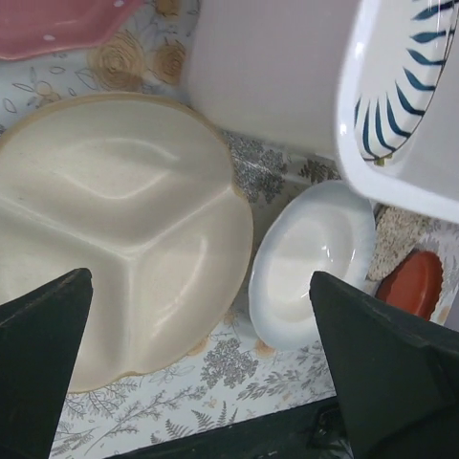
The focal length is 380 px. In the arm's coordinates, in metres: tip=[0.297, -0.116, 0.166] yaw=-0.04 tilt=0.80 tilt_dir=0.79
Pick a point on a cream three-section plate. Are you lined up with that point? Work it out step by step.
Cream three-section plate: at (110, 184)
Spot straight below the gripper: (95, 212)
Error right in the image: about 0.015 m
Error up in the image: about 0.016 m
Image right, in the arm's axes = (cos(yaw), sin(yaw)) = (cos(-0.04), sin(-0.04)) = (0.999, -0.040)
Image up, in the arm's axes = (-sin(yaw), cos(yaw)) = (0.040, 0.999)
Move = error right * image right + error up * image up = 0.015 * (0.999, -0.040) + 0.016 * (0.040, 0.999) = (0.016, 0.015) m
Target = tip + move = (0.297, -0.116) + (0.016, 0.015) = (0.313, -0.101) m
Distance to move = sqrt(0.016^2 + 0.015^2) = 0.022 m
Lined up (within 0.02 m)? 0.022 >= 0.02, so no
